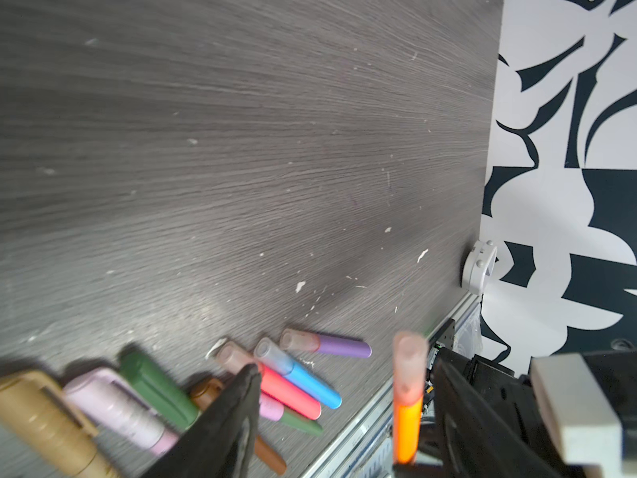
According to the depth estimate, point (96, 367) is 15.3 cm from the camera.
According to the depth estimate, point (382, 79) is 26.1 cm from the camera.
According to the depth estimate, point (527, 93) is 50.7 cm from the camera.
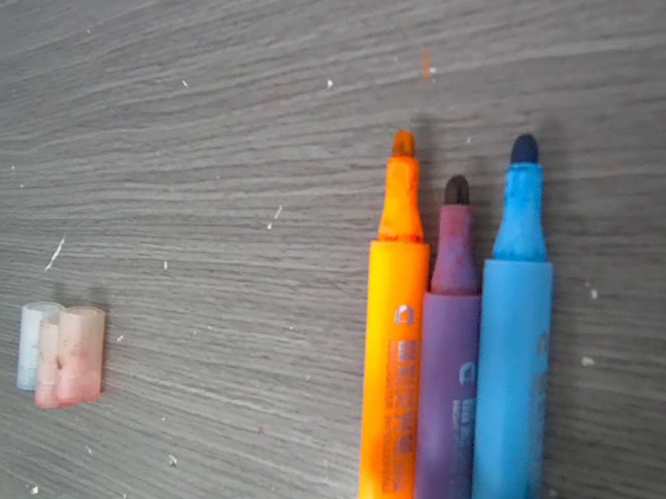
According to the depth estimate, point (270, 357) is 15.0 cm from the camera.
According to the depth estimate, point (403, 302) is 10.4 cm from the camera.
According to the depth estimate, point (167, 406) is 18.2 cm from the camera.
